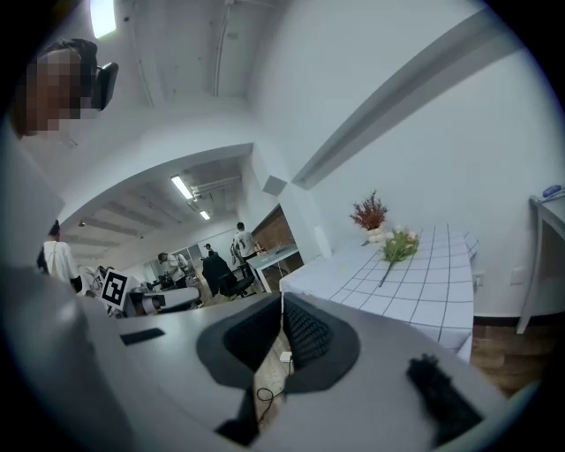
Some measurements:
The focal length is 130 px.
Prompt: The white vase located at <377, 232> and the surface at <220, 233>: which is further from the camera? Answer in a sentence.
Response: That would be the surface at <220, 233>.

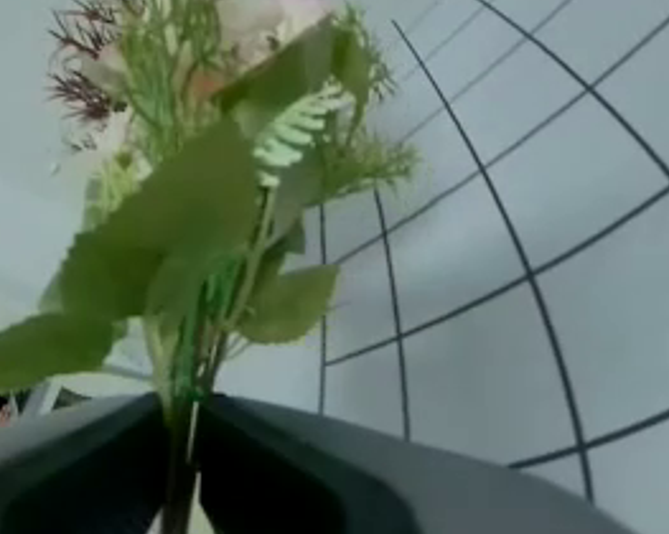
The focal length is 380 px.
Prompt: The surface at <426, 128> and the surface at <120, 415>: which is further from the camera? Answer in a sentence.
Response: That would be the surface at <426, 128>.

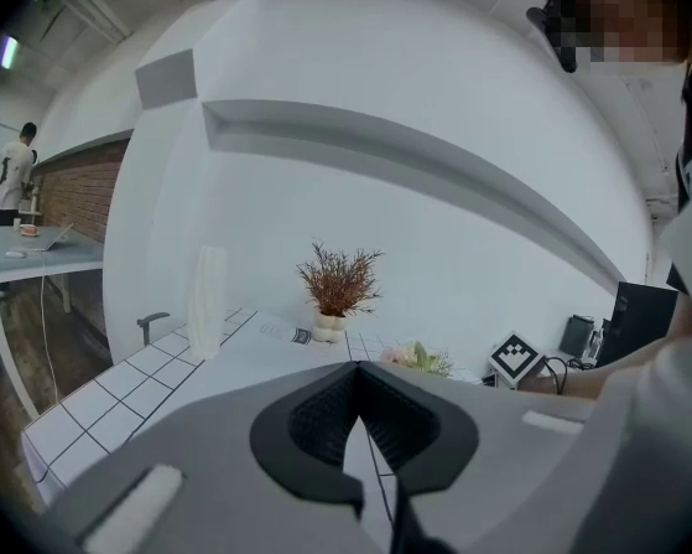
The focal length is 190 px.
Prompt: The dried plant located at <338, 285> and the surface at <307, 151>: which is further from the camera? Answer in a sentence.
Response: That would be the surface at <307, 151>.

